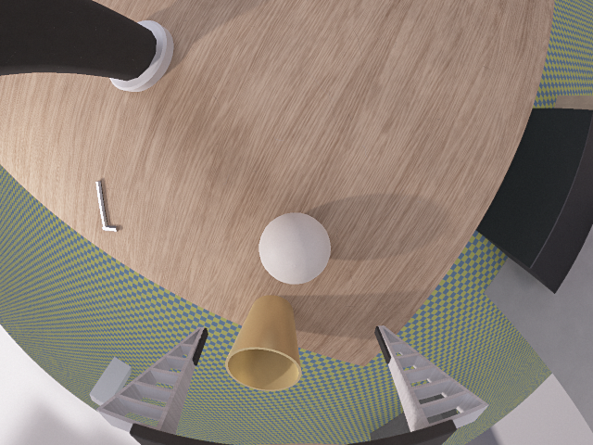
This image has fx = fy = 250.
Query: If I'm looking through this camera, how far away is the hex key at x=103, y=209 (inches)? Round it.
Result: 11 in
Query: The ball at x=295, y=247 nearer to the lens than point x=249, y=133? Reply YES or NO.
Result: YES
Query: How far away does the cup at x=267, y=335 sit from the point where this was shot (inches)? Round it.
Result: 9 in
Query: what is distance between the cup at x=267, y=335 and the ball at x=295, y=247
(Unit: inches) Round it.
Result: 4 in
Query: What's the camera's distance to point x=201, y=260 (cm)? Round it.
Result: 30 cm
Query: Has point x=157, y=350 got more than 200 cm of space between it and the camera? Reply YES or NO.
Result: NO
